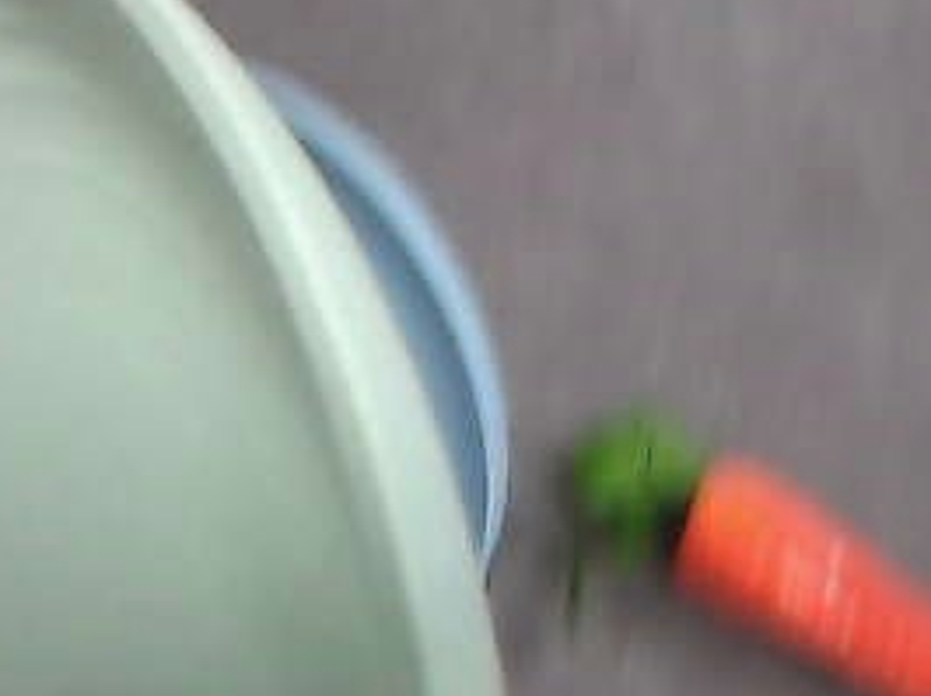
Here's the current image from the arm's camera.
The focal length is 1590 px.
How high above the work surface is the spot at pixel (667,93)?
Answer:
Its height is 0.0 cm.
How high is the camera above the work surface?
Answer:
It's 46.5 cm up.
